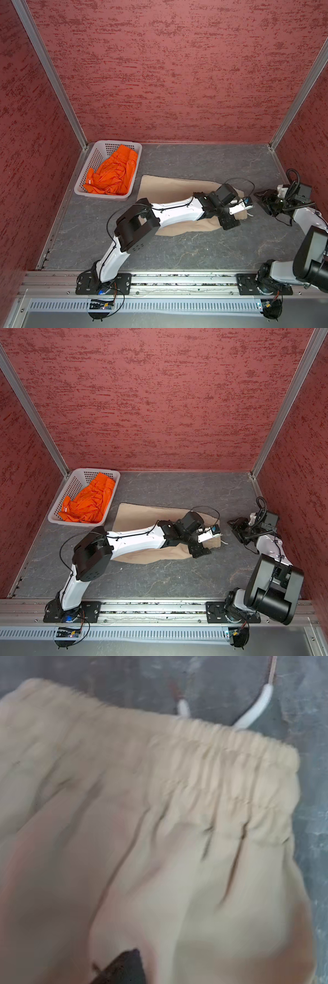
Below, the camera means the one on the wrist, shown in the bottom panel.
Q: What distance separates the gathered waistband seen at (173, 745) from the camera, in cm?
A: Around 17.5 cm.
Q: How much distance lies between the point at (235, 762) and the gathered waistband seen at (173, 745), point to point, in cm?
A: Around 2.9 cm.
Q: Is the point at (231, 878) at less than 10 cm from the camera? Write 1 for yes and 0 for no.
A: 0
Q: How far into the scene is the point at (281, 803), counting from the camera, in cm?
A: Around 16.2 cm.
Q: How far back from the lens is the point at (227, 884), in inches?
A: Around 6.5 in.
